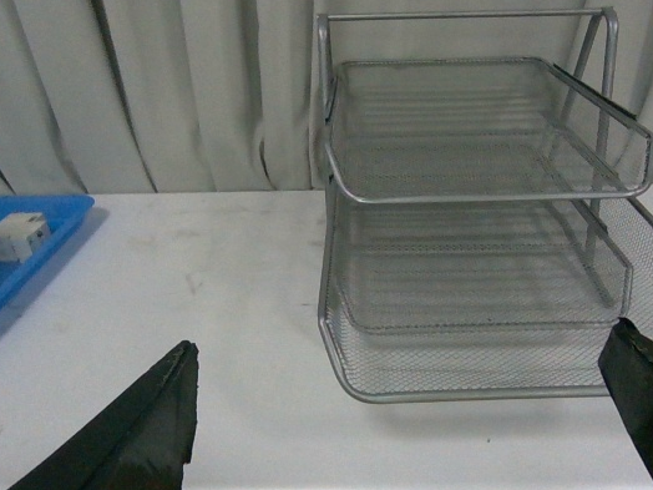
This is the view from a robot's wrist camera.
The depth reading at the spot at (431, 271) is 55.9 cm.
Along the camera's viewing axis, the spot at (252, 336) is 49.0 cm out.
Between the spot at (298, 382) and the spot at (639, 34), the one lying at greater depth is the spot at (639, 34).
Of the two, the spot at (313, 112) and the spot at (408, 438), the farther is the spot at (313, 112).
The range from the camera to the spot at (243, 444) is 38.9 cm.
